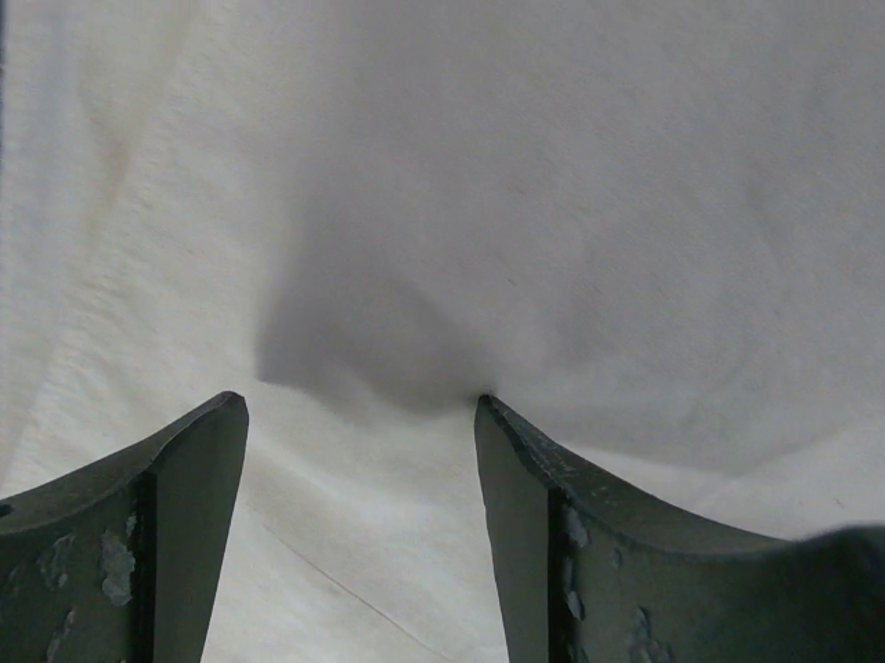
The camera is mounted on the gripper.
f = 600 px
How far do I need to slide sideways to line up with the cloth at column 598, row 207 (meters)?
right by 0.05 m
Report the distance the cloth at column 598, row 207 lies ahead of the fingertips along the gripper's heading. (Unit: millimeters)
21 mm
